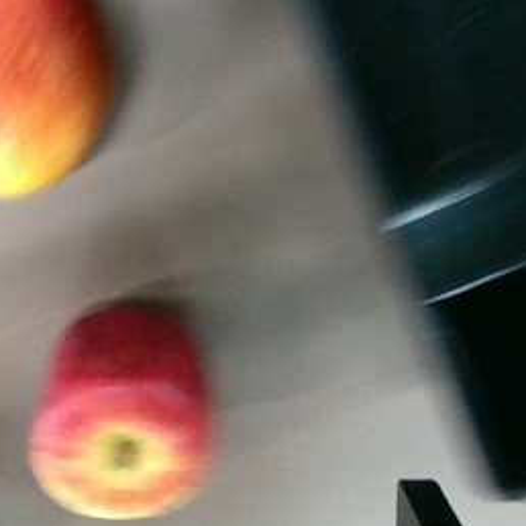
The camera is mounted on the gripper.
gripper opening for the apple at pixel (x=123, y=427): 62 millimeters
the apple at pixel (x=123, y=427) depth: 271 millimeters
